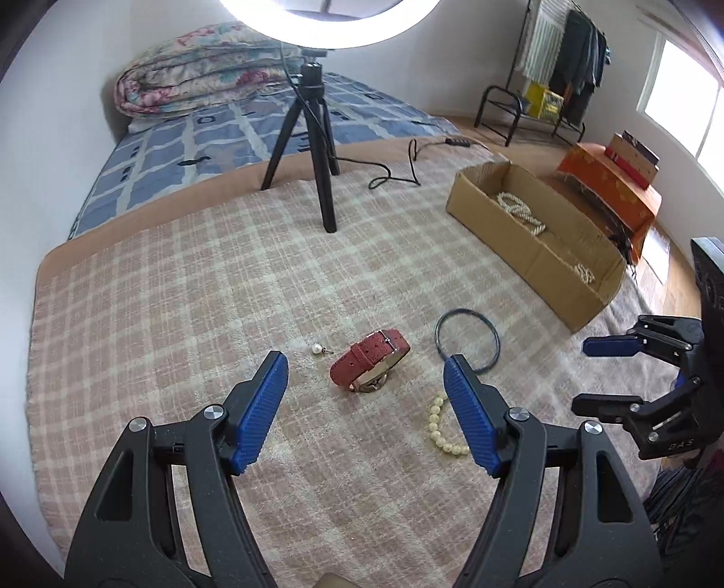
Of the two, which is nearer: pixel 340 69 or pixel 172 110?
pixel 172 110

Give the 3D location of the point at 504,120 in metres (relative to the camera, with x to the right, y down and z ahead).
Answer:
(1.259, -1.469, 1.936)

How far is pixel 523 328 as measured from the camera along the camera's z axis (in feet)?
0.874

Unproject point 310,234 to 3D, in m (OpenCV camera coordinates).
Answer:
(-0.062, -0.060, 0.324)

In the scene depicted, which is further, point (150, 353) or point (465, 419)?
point (150, 353)

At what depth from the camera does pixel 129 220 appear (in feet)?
1.016

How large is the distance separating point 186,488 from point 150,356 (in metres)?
0.128

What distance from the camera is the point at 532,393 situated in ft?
0.725

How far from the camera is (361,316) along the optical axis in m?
0.260

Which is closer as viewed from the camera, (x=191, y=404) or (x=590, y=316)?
(x=191, y=404)

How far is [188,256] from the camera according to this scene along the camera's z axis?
281mm

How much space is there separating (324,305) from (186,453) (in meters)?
0.213

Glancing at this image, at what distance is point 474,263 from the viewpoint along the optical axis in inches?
12.64

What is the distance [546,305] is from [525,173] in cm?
24.1

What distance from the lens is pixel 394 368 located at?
0.760 feet

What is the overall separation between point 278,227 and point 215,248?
0.267ft

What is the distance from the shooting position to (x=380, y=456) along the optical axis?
0.603 feet

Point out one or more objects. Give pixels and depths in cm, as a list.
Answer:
- plaid blanket [190, 316]: 23.7 cm
- single pearl earring [318, 348]: 23.2 cm
